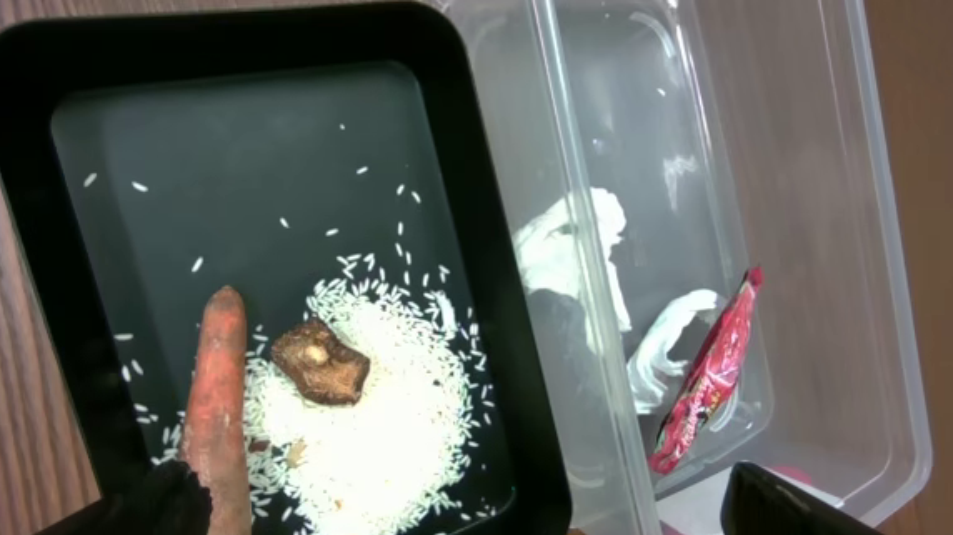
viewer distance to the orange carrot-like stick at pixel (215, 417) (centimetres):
21.3
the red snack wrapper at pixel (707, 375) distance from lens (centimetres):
30.4
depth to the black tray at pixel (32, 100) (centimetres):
21.1
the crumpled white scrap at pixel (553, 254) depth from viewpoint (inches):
11.1
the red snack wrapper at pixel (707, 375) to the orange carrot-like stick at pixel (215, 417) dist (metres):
0.252
